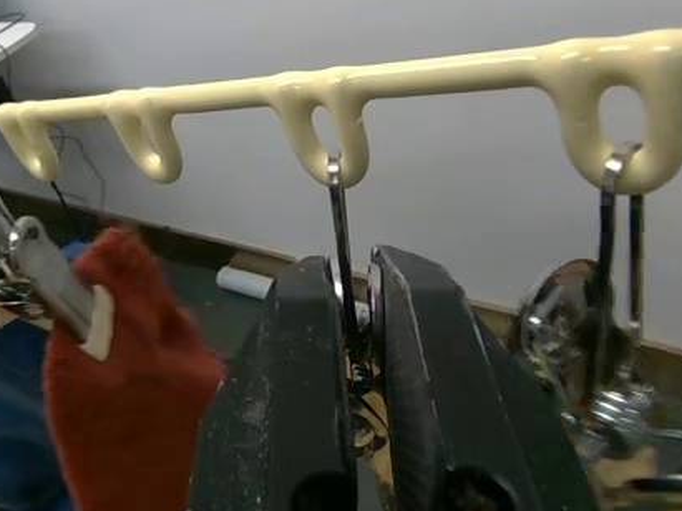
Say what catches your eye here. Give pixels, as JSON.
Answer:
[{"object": "silver clip", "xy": [336, 206]}]

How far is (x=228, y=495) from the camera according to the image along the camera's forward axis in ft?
0.200

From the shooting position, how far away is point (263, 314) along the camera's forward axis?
84 mm

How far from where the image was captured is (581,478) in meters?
0.067

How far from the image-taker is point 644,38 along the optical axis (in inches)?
3.23

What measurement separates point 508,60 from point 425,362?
44mm

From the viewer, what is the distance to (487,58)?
0.093m

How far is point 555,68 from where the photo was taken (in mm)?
85

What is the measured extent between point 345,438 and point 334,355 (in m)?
0.011

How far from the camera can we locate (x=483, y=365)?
7.4cm

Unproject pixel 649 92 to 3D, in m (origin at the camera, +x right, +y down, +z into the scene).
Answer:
(0.039, -0.021, 0.084)

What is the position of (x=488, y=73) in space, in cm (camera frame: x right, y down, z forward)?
(2.1, -2.6, 9.3)

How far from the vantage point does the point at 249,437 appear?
0.065m
